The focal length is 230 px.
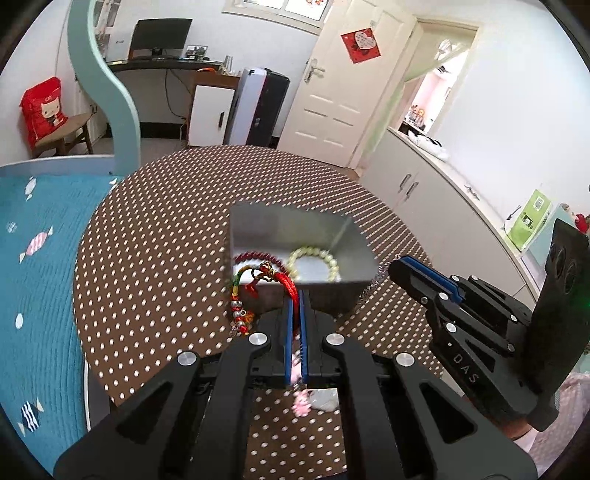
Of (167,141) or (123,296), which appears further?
(167,141)

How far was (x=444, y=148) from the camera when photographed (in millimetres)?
1175

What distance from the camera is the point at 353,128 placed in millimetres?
2130

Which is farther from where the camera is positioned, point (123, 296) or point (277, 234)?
point (277, 234)

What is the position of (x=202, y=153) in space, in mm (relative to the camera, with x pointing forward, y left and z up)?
(390, 181, 164)

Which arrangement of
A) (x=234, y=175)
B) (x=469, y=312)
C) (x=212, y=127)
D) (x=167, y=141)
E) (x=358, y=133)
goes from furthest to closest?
(x=358, y=133), (x=167, y=141), (x=212, y=127), (x=234, y=175), (x=469, y=312)

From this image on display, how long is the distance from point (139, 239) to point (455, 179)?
3.953 ft

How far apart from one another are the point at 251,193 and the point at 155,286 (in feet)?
0.69

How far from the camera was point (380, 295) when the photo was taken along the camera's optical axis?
0.28m

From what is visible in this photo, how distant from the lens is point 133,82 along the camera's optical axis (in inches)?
50.49

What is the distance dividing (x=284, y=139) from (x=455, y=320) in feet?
7.42

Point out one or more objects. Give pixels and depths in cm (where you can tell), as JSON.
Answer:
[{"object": "dotted tablecloth", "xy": [155, 236], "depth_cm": 23.0}, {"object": "red cord bracelet", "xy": [258, 284]}, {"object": "grey tin", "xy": [295, 225], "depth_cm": 25.7}, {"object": "pale bead bracelet", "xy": [313, 264]}, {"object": "dark red bead bracelet", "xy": [258, 257]}]

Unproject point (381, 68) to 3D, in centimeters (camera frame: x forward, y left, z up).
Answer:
(164.4, -83.8, 165.8)

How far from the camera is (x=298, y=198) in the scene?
1.249 feet

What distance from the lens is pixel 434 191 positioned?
3.003 ft

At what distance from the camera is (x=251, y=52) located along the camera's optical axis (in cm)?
144.6

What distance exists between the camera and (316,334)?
8.2 centimetres

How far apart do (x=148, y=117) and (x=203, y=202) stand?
7.042 feet
